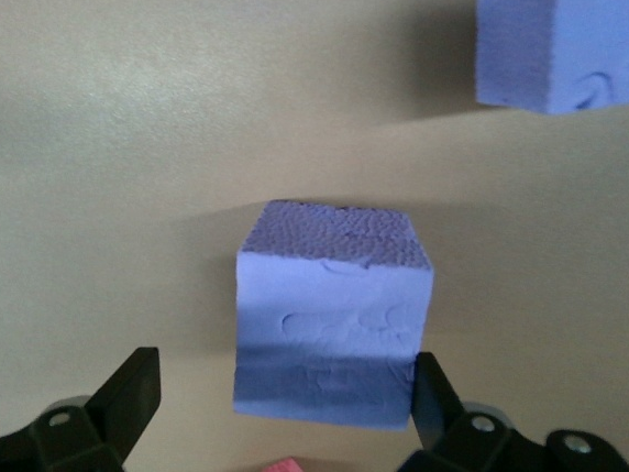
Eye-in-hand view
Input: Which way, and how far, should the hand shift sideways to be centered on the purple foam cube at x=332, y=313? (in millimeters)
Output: It comes to 17 millimeters right.
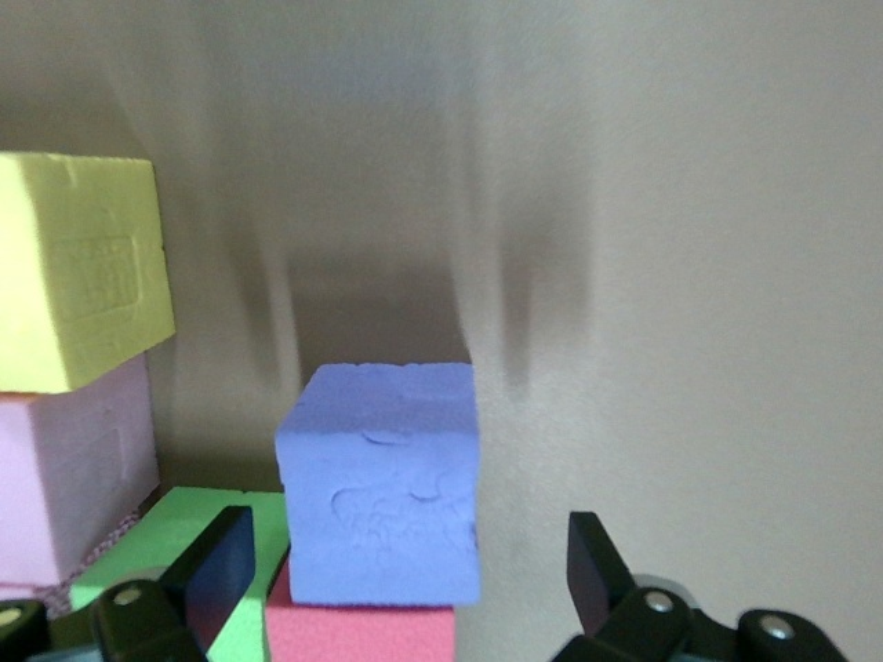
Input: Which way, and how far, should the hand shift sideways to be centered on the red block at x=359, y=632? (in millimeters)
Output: It comes to 15 millimeters left.
